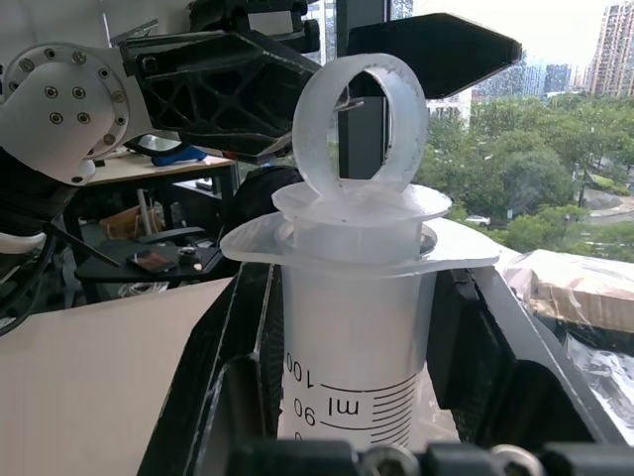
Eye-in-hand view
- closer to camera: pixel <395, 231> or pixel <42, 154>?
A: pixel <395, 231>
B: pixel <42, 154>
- A
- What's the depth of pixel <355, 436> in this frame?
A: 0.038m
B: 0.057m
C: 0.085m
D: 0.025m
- C
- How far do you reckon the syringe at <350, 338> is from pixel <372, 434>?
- 0.025m
